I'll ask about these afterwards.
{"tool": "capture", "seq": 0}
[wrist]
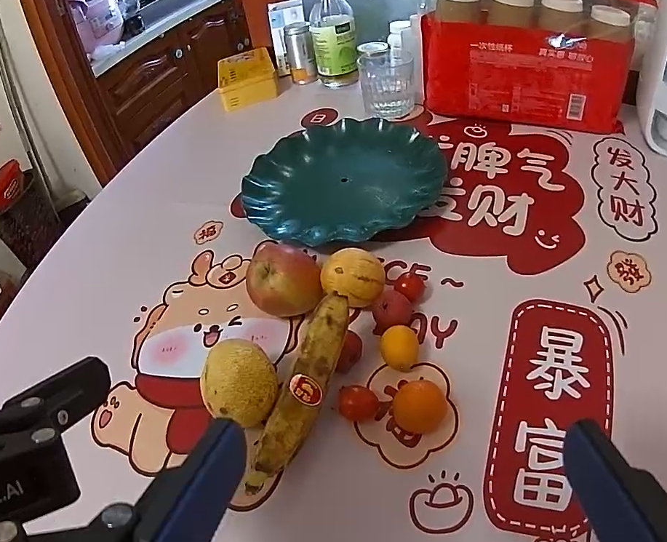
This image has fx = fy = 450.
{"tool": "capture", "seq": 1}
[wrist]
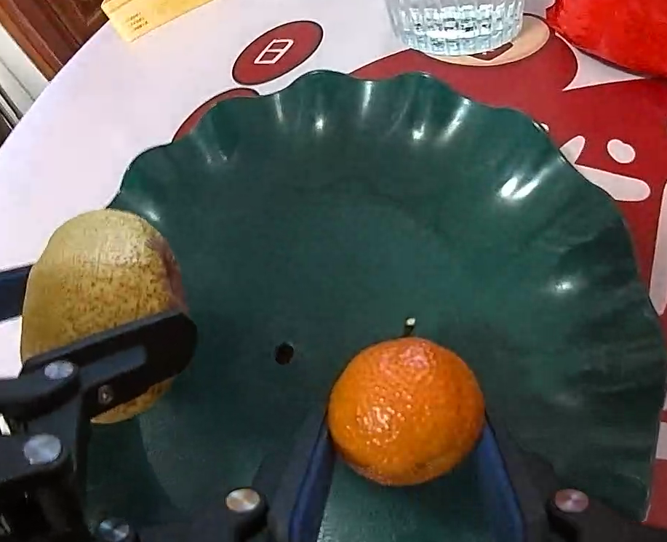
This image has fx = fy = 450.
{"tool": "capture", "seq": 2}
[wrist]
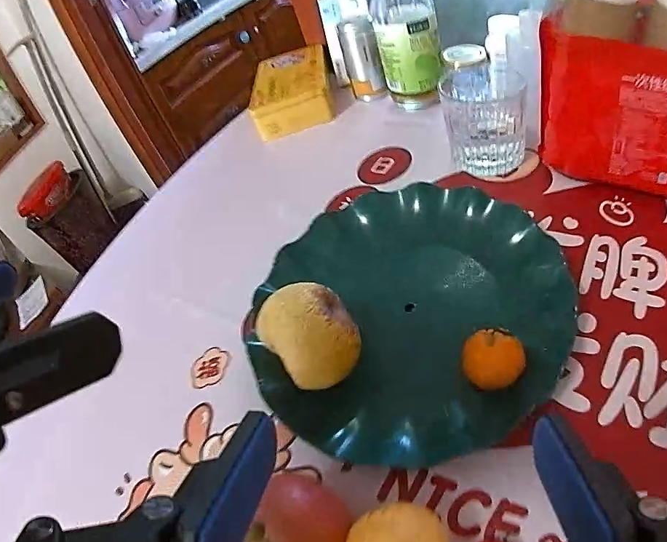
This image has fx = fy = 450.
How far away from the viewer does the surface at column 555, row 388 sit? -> 237 mm
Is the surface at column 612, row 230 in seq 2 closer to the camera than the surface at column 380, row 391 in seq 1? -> no
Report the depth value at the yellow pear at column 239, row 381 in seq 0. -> 298 mm
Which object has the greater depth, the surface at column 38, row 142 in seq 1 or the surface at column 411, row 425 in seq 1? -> the surface at column 38, row 142 in seq 1
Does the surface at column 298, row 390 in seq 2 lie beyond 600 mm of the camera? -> no
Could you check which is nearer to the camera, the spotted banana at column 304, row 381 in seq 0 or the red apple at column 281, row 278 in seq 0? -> the spotted banana
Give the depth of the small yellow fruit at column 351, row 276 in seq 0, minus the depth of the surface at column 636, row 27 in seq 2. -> 136 mm
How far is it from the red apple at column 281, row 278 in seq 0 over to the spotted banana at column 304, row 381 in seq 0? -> 95 mm
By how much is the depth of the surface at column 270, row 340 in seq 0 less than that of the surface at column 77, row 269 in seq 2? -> 945 mm
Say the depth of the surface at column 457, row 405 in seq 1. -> 96 mm
